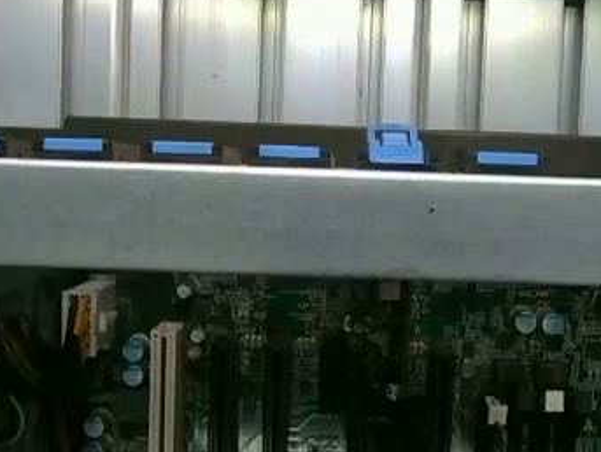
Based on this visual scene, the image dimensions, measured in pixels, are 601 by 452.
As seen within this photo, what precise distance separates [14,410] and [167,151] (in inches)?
5.39

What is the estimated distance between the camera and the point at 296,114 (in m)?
0.273

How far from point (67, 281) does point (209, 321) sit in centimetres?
5.5

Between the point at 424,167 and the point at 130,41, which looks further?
the point at 130,41

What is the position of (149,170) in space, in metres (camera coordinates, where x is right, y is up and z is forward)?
(-0.023, 0.009, 0.109)

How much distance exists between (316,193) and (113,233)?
0.107 feet

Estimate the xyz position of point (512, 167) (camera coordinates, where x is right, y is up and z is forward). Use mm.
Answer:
(40, 11, 126)

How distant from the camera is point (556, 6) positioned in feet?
0.866

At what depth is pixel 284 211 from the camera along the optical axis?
0.355ft

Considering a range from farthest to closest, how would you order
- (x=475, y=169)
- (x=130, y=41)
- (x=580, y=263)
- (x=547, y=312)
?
(x=130, y=41) → (x=547, y=312) → (x=475, y=169) → (x=580, y=263)

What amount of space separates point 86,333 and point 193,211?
0.147 metres

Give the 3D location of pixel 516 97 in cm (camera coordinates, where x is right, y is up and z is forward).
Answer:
(8.6, 5.1, 26.7)

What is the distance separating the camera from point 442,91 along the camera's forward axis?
269 mm

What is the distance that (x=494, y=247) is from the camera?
0.106 m

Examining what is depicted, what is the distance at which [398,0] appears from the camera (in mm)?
269

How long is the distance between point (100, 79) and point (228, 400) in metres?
0.135

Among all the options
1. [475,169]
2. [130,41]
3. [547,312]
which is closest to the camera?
[475,169]

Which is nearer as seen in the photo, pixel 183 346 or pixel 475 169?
pixel 475 169

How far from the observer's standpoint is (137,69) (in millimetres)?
276

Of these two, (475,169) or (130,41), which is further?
(130,41)

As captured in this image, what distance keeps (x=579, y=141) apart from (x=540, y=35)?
1.83 inches

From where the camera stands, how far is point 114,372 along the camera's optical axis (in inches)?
10.48

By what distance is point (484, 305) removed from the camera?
256mm
